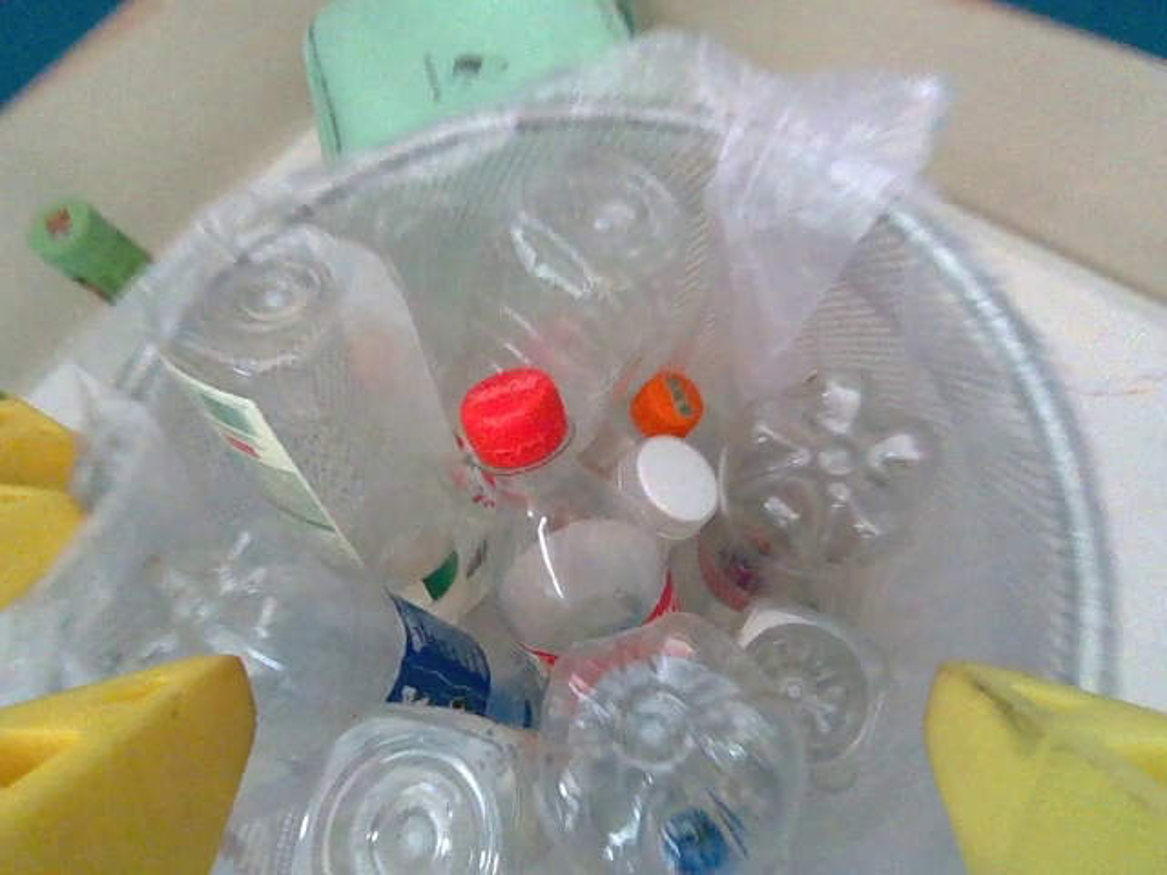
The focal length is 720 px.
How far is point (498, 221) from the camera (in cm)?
22.8
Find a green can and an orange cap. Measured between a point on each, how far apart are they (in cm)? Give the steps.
Green can: pixel (81, 248), depth ~ 49.6 cm
Orange cap: pixel (668, 403), depth ~ 24.4 cm
Offset across the image ~ 39.8 cm
Depth offset = 49.6 - 24.4 = 25.2 cm
Total distance = sqrt(offset across the image**2 + depth offset**2) = sqrt(39.8**2 + 25.2**2) = 47.1 cm
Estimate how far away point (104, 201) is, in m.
0.609
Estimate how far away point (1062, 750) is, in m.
0.069
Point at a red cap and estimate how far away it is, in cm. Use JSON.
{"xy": [515, 420], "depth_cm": 20.4}
